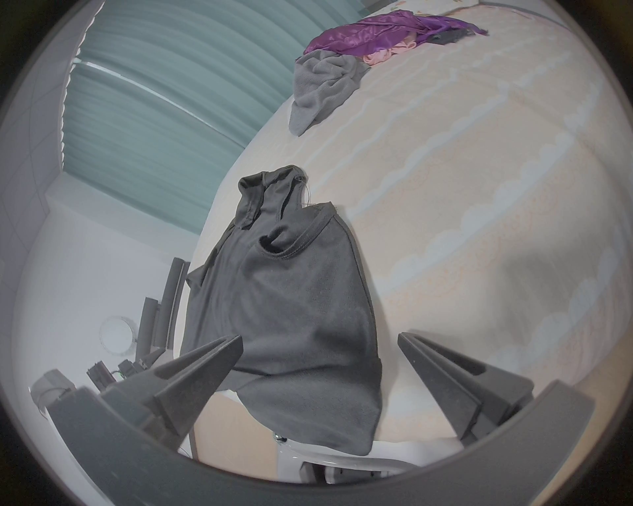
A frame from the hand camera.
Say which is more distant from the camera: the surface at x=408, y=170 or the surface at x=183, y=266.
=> The surface at x=183, y=266
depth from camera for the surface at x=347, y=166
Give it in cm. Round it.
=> Around 18 cm
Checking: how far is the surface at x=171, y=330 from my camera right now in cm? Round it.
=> Around 157 cm
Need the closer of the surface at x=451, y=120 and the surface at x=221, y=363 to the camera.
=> The surface at x=221, y=363
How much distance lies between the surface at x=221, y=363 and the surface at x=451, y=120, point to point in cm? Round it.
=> Around 25 cm
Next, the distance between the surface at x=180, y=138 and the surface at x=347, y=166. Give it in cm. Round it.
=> Around 191 cm
